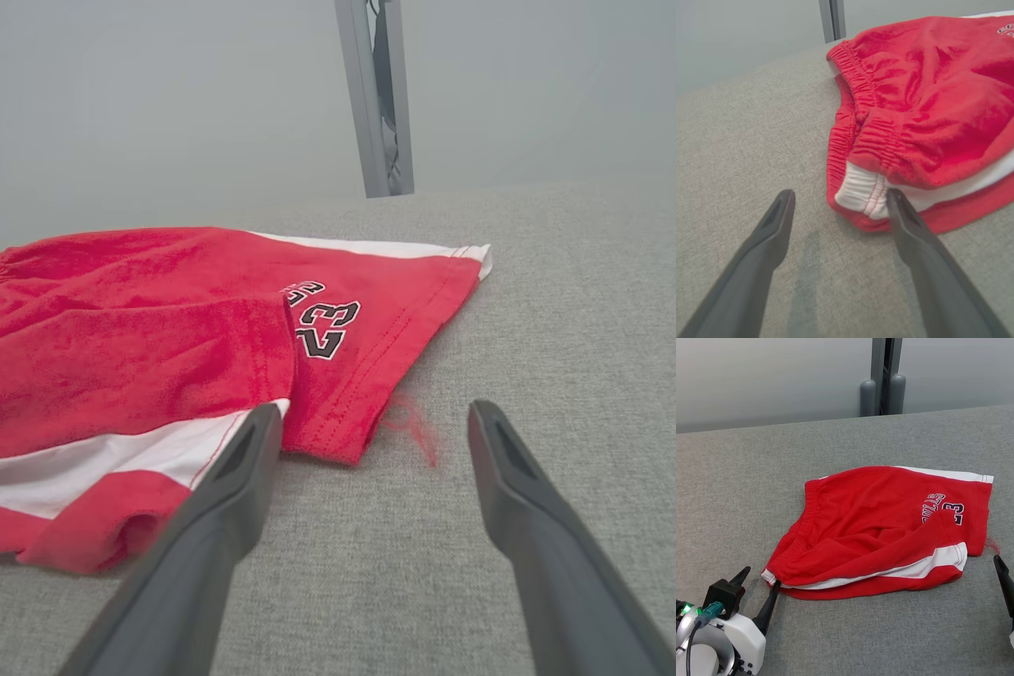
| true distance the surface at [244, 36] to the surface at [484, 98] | 0.31 meters |
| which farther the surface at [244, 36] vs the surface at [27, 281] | the surface at [244, 36] |
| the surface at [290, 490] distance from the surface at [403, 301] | 0.10 meters |
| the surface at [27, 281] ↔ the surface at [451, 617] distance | 0.27 meters |
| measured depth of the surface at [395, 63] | 0.57 meters |
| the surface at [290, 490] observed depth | 0.17 meters |
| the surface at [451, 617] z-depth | 0.13 meters |
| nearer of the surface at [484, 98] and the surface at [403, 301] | the surface at [403, 301] |
